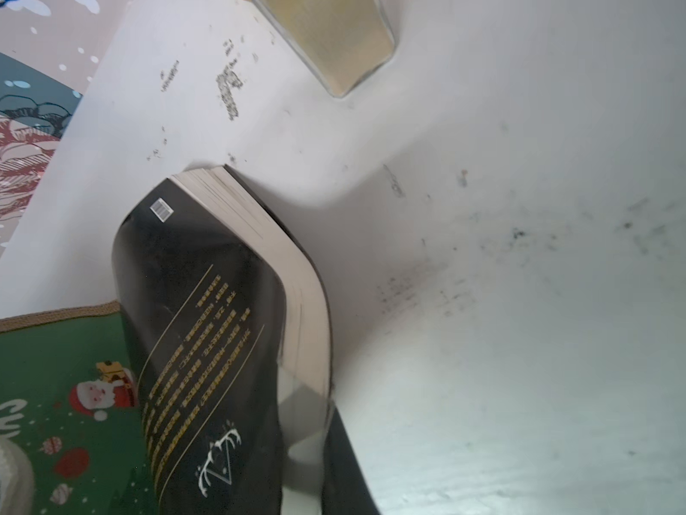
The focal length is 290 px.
Is the fingertip distance to the book @ (204, 321) shorter than 30 millimeters? (Y/N)
N

